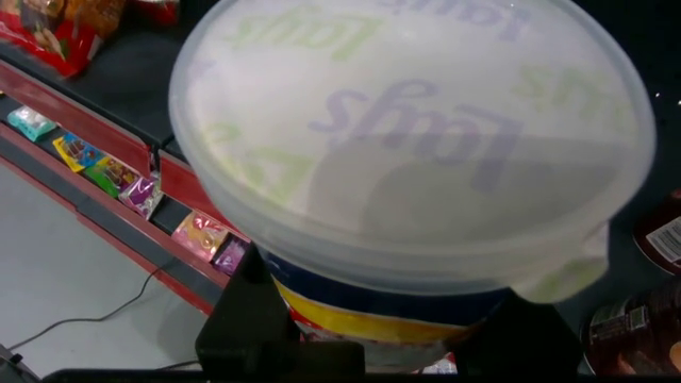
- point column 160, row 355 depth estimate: 109.5 centimeters
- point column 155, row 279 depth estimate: 118.5 centimeters
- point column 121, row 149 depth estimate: 37.0 centimeters
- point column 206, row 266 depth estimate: 72.7 centimeters
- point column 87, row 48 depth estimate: 41.5 centimeters
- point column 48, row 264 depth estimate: 121.9 centimeters
